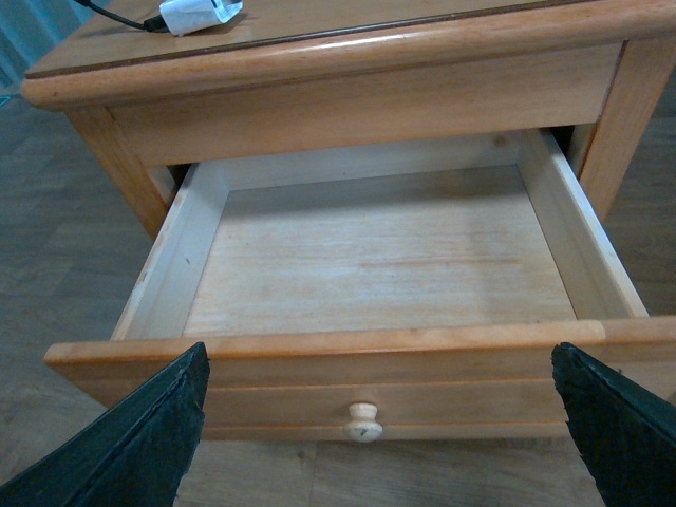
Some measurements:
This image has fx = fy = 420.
The left-right offset of the white charger with respect to the end effector is 12cm to the left.
The separation between the fingertips and the drawer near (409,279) measures 29cm.
Moving straight along its axis, the tool tip reaches the level of the white charger after 27cm.
In my own camera frame, to point at the white charger I have to go up.
